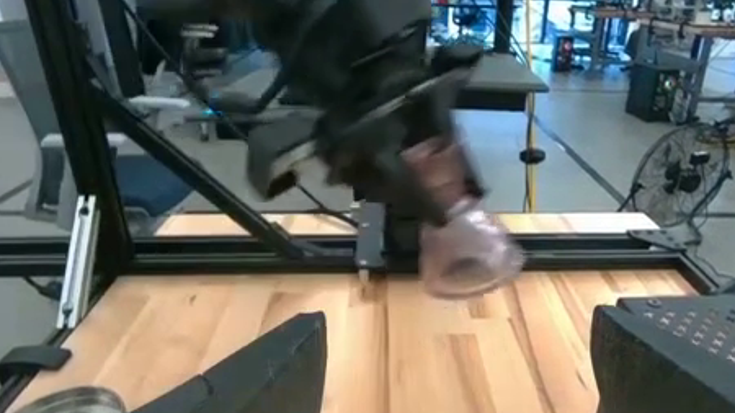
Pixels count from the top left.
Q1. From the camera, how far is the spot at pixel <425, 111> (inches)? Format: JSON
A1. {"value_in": 13.2}

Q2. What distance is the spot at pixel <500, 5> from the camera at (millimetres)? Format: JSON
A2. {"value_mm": 1533}

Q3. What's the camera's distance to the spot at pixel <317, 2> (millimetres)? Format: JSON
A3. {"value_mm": 331}

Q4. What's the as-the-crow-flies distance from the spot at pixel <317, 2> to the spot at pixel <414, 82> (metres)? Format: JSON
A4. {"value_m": 0.075}

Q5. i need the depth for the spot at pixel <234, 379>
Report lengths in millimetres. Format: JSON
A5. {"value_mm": 74}

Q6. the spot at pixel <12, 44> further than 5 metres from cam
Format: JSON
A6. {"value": false}

